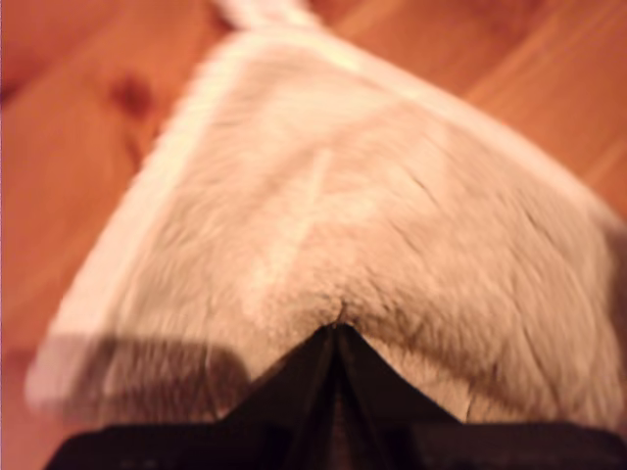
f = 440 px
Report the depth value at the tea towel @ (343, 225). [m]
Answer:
Estimated at 0.138 meters.
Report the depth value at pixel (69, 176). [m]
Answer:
Estimated at 0.136 meters.
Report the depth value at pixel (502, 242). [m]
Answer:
Estimated at 0.141 meters.
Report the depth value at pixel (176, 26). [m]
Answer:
Estimated at 0.145 meters.
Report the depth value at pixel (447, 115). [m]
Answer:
Estimated at 0.146 meters.
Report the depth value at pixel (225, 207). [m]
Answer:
Estimated at 0.136 meters.
